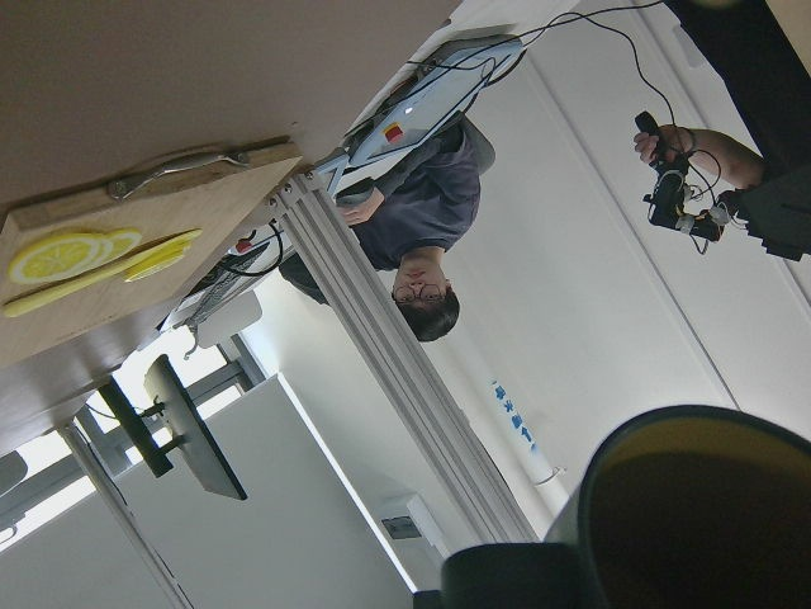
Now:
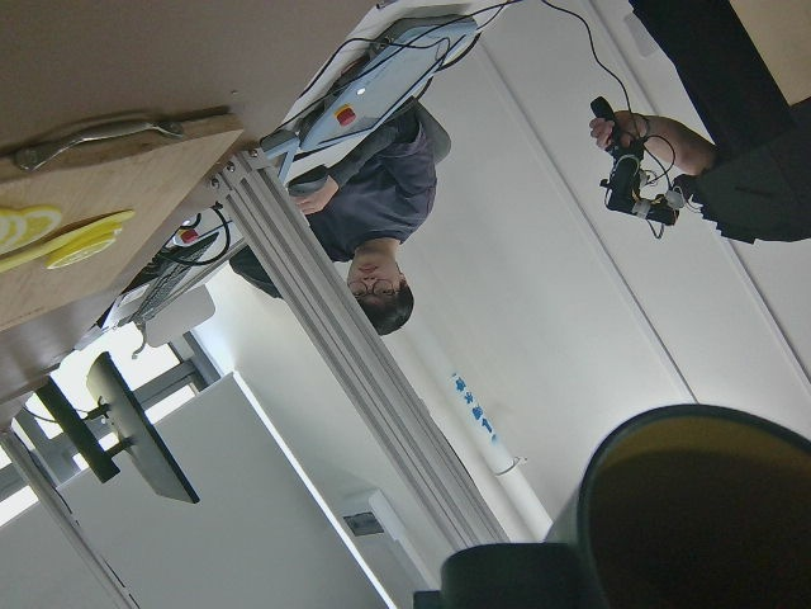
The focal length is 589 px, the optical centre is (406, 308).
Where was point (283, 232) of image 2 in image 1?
[334, 249]
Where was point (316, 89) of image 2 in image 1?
[367, 110]
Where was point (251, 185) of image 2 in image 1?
[306, 205]
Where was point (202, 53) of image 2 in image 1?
[269, 94]
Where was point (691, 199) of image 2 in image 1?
[736, 216]
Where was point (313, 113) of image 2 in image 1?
[362, 131]
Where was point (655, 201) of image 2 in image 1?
[700, 216]
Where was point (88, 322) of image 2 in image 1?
[150, 327]
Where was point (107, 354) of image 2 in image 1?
[165, 356]
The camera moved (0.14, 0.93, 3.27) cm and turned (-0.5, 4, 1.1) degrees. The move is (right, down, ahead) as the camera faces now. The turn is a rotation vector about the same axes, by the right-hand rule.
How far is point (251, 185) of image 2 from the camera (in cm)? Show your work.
Same point in image 1: (306, 205)
Lens distortion: small
With the camera's turn undone = (306, 205) rotated by (0.5, -4, -1.1) degrees = (261, 201)
Parallax in y = 201 − 185 = 16 px
Pixels from centre = 201 − 308 = -107 px
Depth = (focal length × move down − pixels from centre × move ahead) ÷ parallax = (589 × 0.93 − (-107) × 3.27) ÷ 16 = (547.77 − (-349.89)) ÷ 16 = 897.66 ÷ 16 = 56.1 cm
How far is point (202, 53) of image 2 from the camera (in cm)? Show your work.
Same point in image 1: (269, 94)
Lens distortion: small
With the camera's turn undone = (269, 94) rotated by (0.5, -4, -1.1) degrees = (220, 87)
Parallax in y = 87 − 53 = 34 px
Pixels from centre = 87 − 308 = -221 px
Depth = (focal length × move down − pixels from centre × move ahead) ÷ parallax = (589 × 0.93 − (-221) × 3.27) ÷ 34 = (547.77 − (-722.67)) ÷ 34 = 1270.44 ÷ 34 = 37.4 cm
